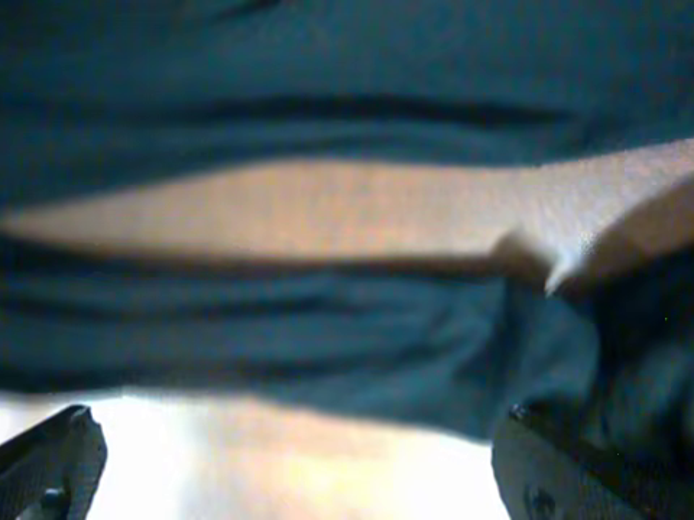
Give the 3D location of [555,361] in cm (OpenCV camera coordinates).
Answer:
(11.2, 5.5, 26.8)

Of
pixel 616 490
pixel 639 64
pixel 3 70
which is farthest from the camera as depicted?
pixel 3 70

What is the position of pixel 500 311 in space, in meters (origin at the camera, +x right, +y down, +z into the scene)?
(0.088, 0.030, 0.284)

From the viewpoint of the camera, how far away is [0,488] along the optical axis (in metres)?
0.059

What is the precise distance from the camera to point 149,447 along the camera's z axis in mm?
356

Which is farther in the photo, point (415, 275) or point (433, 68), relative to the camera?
point (415, 275)

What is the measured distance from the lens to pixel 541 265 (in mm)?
279

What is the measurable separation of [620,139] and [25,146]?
36.6 cm

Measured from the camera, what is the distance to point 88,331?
1.094ft

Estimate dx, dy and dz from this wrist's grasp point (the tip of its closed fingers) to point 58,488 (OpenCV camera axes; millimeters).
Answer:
(-38, 5, -20)

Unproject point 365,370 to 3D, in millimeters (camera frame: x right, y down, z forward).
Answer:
(11, 72, 309)

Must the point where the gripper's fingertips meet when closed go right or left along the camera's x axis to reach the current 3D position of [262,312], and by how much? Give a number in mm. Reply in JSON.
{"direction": "left", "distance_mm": 47}

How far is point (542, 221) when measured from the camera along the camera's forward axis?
0.272 meters

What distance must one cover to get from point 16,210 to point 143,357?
142 millimetres

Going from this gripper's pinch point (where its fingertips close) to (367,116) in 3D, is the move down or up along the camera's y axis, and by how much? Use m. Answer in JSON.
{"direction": "up", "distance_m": 0.116}

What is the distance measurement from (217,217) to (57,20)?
160mm

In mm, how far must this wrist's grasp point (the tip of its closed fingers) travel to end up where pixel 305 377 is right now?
230

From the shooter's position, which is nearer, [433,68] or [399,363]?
[433,68]

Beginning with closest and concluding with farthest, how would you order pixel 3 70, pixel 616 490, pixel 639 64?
1. pixel 616 490
2. pixel 639 64
3. pixel 3 70

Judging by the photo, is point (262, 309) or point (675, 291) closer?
point (675, 291)

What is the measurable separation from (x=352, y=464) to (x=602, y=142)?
25.4 cm

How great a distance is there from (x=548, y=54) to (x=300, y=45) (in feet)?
0.427

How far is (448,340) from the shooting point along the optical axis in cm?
29.2

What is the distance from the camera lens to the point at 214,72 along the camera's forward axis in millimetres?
272

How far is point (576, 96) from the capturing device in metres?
0.253

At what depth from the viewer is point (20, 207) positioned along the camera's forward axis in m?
0.314

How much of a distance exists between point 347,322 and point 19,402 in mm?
292
